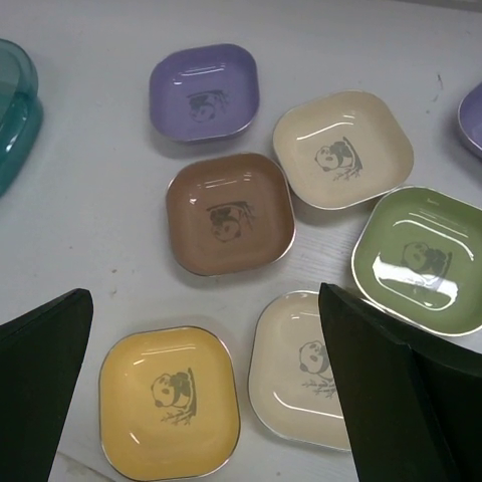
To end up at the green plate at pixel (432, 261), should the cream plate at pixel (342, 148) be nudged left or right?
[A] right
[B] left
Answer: [A] right
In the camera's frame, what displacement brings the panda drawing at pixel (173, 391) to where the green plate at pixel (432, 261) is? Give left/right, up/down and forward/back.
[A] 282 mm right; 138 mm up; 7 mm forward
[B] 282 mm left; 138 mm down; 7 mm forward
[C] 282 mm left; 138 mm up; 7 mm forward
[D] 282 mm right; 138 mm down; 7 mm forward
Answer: [A] 282 mm right; 138 mm up; 7 mm forward
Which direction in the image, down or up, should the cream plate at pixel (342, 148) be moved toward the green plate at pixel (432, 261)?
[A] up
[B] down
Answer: [B] down
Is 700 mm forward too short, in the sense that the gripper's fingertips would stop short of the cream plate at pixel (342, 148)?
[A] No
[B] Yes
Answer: [A] No
